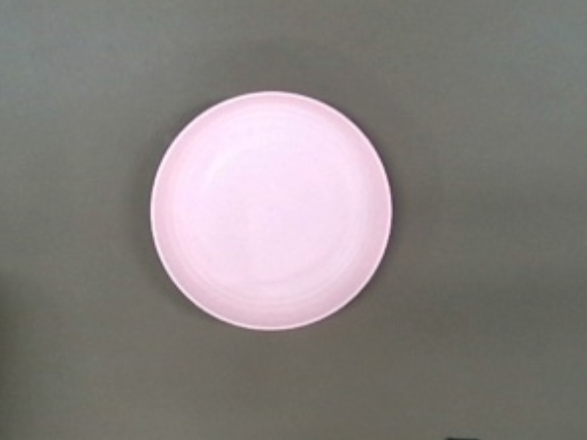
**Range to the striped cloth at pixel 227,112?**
I can't tell, because I don't see any striped cloth.

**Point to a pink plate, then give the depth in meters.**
272,213, 0.652 meters

